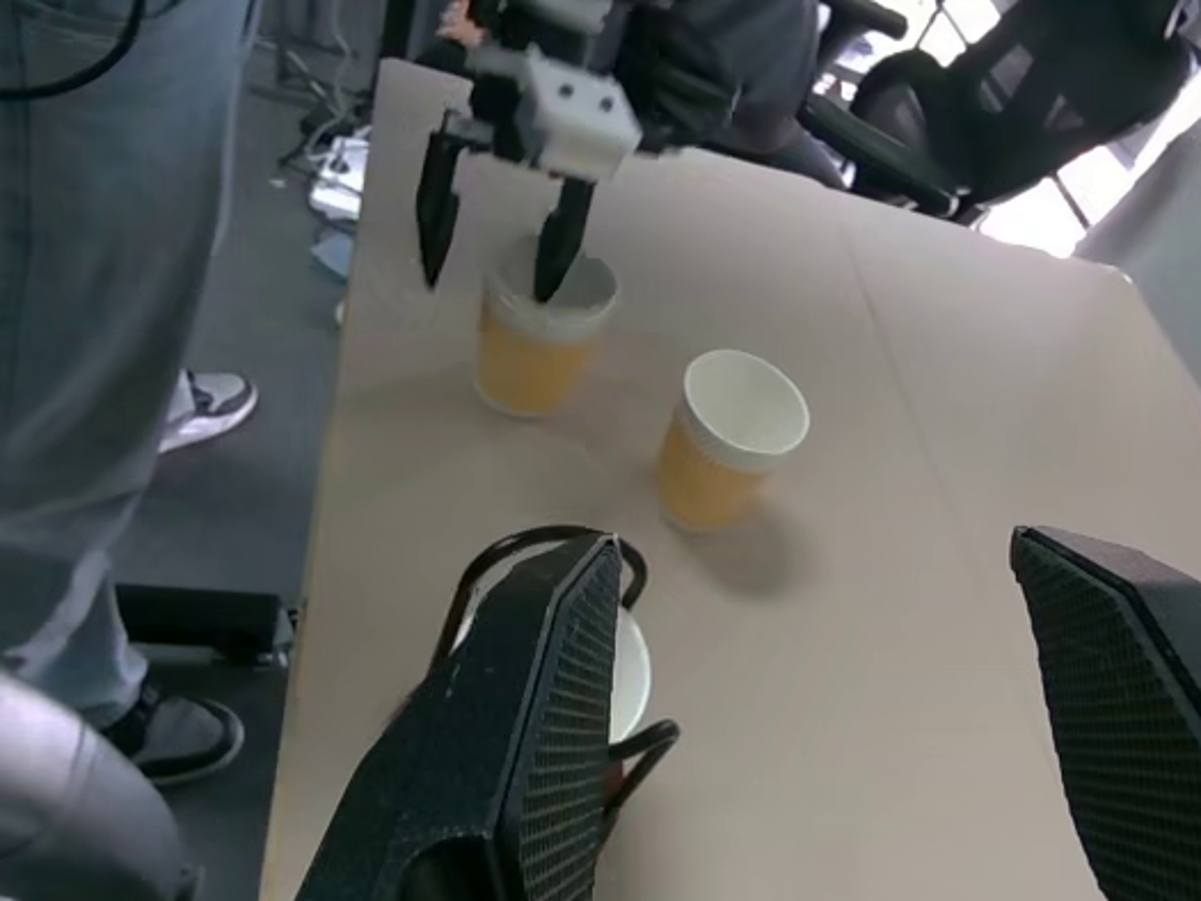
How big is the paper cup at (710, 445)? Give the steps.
True size ≈ 10.0 cm
Opposite edges: (661, 506), (774, 368)
Apparent size = √((774 − 661)² + (506 − 368)²) = 178 px
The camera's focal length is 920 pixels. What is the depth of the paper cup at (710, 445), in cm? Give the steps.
Distance from the camera = focal length × true size ÷ apparent size = 920 × 10.0 ÷ 178 = 51.7 cm
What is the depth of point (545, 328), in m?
0.47
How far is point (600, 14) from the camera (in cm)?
40.8
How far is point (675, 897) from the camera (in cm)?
37.9
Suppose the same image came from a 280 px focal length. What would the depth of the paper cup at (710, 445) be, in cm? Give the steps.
Distance from the camera = focal length × true size ÷ apparent size = 280 × 10.0 ÷ 178 = 15.7 cm
